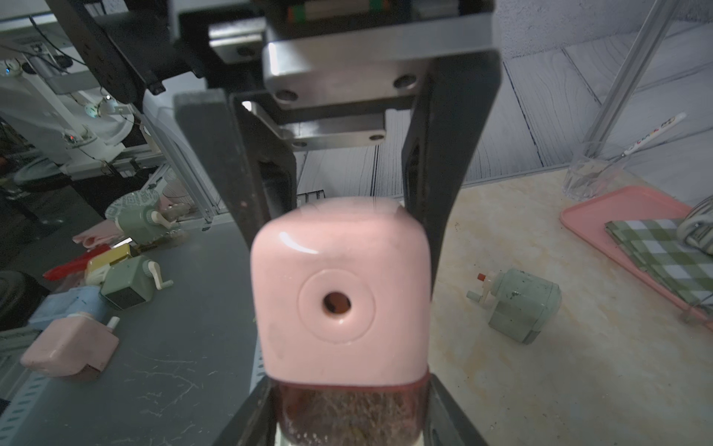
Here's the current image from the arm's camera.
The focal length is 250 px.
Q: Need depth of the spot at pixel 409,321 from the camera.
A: Around 74 mm.
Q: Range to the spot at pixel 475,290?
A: Looks like 432 mm.
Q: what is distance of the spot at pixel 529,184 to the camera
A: It's about 623 mm away.
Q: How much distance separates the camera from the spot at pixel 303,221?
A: Estimated at 74 mm.
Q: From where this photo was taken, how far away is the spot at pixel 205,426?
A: The spot at pixel 205,426 sits about 330 mm away.
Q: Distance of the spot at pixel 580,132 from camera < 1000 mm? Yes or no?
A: Yes
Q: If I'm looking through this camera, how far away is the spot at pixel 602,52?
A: Approximately 604 mm.
